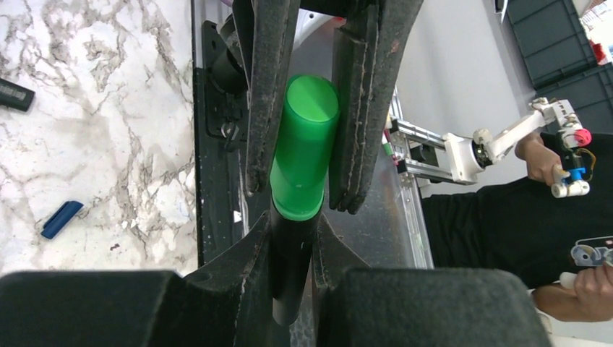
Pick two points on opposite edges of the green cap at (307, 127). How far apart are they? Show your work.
Physical size ≈ 4.3 cm
Edge pixels: (290, 219), (317, 77)
Size in the image = √((317 − 290)² + (219 − 77)²) = 145 px
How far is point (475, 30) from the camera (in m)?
2.20
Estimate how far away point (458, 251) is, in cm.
100.7
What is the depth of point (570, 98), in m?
1.76
